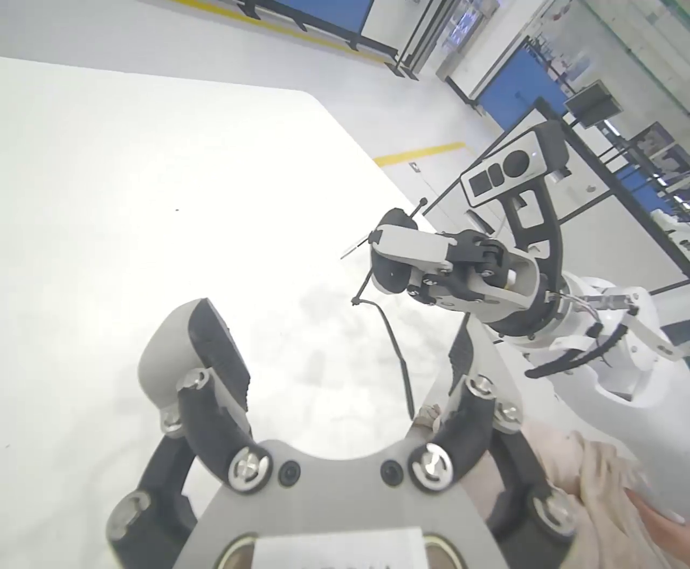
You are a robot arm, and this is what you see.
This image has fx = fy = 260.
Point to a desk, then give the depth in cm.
(134, 188), 25.4 centimetres
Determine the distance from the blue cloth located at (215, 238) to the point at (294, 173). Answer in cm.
I can't tell, because I don't see any blue cloth.
